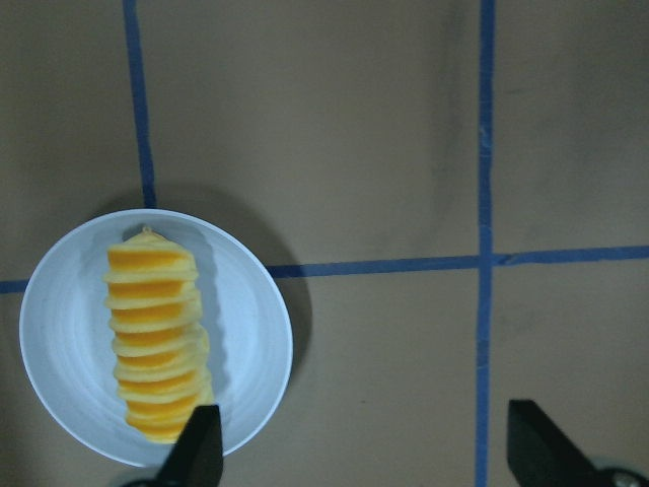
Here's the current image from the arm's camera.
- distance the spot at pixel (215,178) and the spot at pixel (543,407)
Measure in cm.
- 30.9 cm.
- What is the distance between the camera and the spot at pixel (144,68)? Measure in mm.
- 331 mm.
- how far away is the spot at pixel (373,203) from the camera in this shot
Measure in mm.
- 344 mm.
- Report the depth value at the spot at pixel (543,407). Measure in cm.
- 37.1 cm.
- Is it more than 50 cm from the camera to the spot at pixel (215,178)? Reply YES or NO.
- NO.
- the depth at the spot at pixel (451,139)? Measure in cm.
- 33.4 cm.
